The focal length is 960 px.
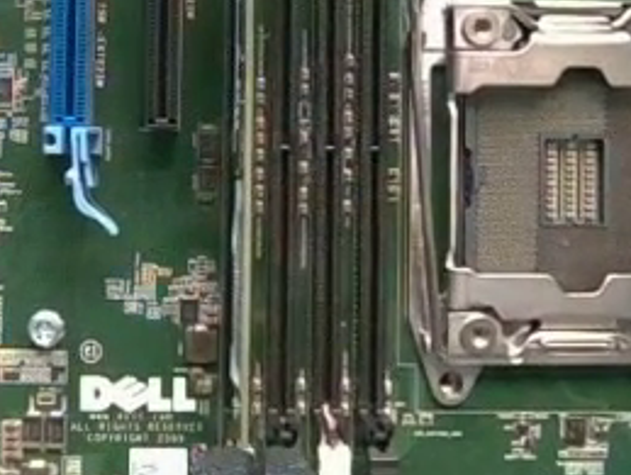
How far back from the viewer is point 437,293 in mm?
227

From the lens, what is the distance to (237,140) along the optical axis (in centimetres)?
21.8

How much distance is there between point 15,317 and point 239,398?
0.06 metres

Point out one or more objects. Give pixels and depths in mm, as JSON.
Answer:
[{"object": "socket", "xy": [573, 174], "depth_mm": 230}, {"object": "ram", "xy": [249, 98], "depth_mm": 215}]

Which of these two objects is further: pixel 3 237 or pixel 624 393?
pixel 624 393

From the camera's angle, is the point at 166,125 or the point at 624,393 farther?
the point at 624,393

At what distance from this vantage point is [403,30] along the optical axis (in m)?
0.22

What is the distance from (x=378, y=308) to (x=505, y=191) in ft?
0.13

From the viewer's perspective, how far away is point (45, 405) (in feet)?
0.72

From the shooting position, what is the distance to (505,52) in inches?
8.70

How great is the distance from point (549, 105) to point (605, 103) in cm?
1.3

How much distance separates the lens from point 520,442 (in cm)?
23.6

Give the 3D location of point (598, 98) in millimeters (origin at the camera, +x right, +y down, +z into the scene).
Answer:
(65, -33, 229)

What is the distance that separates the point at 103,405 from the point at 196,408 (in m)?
0.02

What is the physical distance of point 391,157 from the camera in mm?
224

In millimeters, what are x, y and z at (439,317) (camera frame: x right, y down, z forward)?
(28, 18, 228)

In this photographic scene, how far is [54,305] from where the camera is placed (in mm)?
219
